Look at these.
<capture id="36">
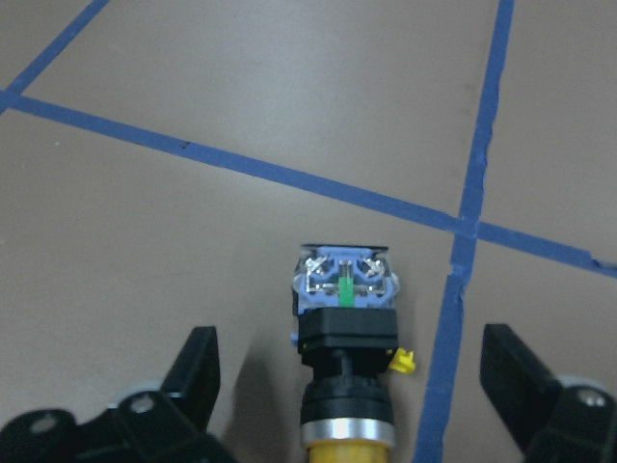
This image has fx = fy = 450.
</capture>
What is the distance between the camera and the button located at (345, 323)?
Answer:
14.9cm.
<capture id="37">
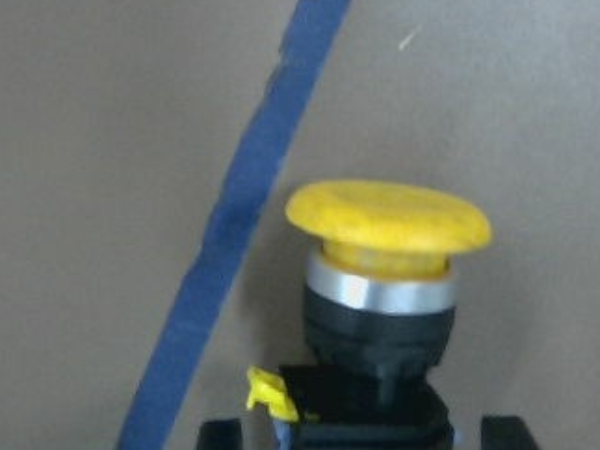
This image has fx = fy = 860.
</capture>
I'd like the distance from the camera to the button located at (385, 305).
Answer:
15.8cm.
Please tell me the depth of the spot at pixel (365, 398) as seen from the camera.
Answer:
16.6cm.
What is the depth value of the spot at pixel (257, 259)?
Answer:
18.2cm.
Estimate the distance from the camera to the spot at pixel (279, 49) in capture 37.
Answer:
17.4cm.
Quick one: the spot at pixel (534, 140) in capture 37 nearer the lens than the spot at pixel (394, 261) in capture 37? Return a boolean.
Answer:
False
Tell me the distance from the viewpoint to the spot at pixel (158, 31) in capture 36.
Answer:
26.5cm.
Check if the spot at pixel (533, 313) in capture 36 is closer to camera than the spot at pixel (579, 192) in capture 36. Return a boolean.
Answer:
True
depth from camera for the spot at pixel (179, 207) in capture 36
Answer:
20.3cm.
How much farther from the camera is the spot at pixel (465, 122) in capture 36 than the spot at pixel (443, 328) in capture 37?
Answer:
7.5cm.
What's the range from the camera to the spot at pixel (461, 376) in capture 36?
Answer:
17.0cm.
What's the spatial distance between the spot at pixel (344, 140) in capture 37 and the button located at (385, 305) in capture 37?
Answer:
3.9cm.
